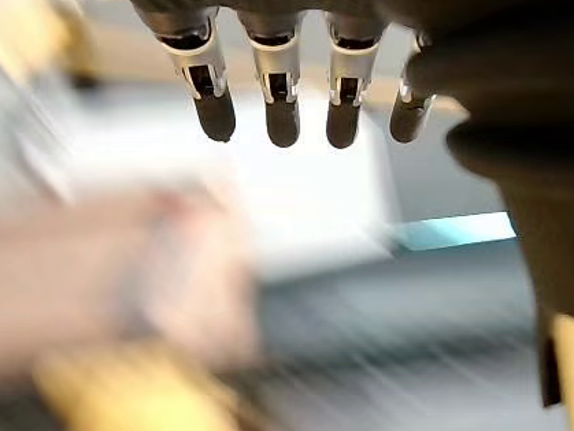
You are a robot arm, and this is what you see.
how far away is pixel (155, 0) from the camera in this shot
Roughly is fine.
8 cm.

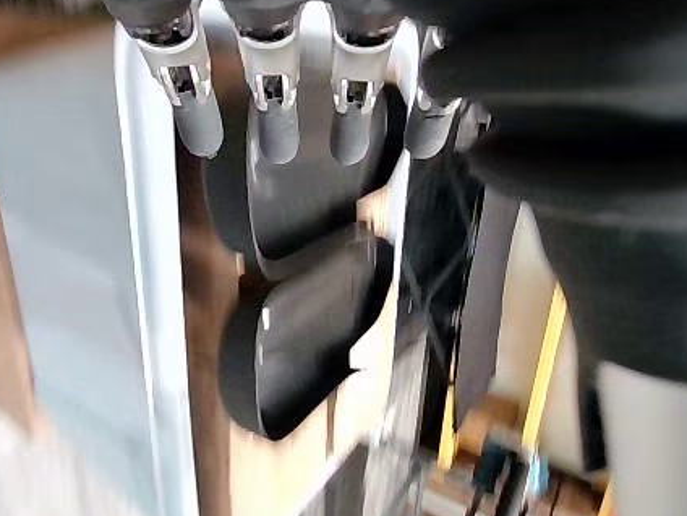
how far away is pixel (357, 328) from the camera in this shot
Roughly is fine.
51 cm.

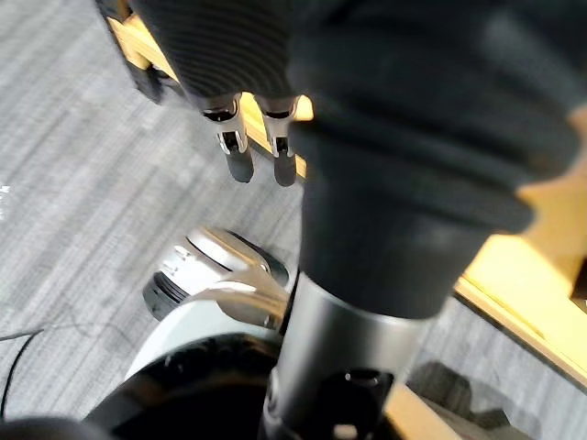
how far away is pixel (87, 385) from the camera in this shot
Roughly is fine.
47 cm.

